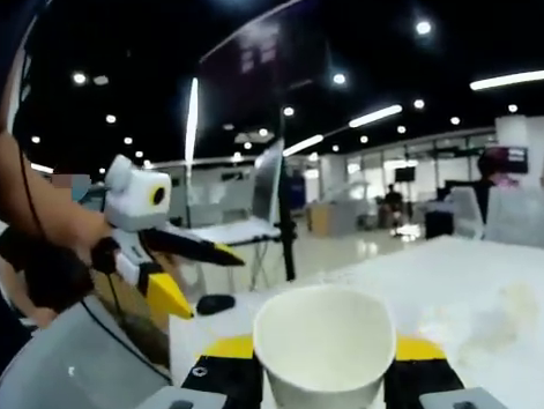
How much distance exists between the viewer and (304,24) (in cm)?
53.6

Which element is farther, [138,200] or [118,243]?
[138,200]

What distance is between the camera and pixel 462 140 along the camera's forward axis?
4375mm

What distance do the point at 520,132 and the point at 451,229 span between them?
101.55 inches

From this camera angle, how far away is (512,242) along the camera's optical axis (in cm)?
63.2

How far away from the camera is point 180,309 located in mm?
180

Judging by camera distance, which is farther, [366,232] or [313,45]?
[366,232]

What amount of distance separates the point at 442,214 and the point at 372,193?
89.70 inches

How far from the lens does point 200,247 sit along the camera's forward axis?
31.4 cm

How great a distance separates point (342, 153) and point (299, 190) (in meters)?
1.452

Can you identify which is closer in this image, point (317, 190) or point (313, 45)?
point (313, 45)

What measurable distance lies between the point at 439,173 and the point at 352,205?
7.821ft

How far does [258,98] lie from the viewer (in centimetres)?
68.7

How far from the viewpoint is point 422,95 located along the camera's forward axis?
3.525 m

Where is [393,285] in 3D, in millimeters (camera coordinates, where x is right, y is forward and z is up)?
(299, 531, -203)

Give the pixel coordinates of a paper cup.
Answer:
[323,373]

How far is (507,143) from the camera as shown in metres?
2.977

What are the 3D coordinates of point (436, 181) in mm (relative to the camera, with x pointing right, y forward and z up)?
(3950, 4995, 650)
